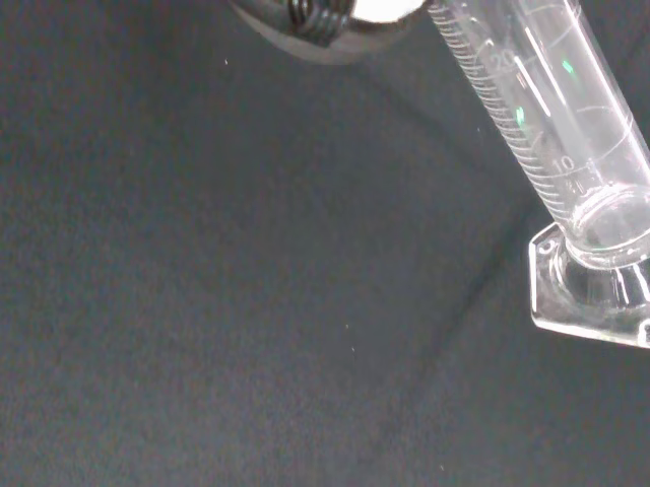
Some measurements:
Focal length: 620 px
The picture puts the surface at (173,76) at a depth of 10.8in.
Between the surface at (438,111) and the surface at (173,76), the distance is 4.9in.
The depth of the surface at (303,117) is 11.3in.
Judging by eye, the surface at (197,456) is 11.9in from the camera.
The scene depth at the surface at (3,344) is 10.9in.
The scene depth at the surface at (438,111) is 11.8in.
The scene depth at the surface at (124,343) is 11.3in.
